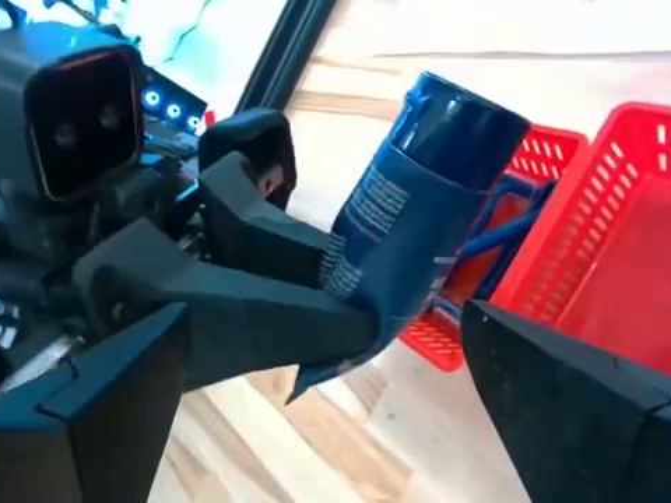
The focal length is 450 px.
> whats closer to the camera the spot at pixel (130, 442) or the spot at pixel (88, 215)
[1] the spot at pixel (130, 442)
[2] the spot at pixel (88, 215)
1
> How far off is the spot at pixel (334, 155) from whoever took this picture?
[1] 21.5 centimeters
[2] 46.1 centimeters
2
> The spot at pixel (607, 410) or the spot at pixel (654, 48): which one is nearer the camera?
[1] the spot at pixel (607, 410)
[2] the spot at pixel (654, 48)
1
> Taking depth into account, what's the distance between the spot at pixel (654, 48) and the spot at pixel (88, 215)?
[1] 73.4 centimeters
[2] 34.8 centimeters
2
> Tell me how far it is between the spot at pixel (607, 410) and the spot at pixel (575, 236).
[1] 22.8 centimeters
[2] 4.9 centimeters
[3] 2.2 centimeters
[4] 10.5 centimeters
1
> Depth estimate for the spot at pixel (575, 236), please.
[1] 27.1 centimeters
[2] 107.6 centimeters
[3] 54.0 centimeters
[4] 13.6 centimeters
1
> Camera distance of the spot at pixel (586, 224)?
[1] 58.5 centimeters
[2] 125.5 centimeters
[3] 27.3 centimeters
3
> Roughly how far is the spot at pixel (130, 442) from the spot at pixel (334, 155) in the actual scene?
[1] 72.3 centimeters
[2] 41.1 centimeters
2
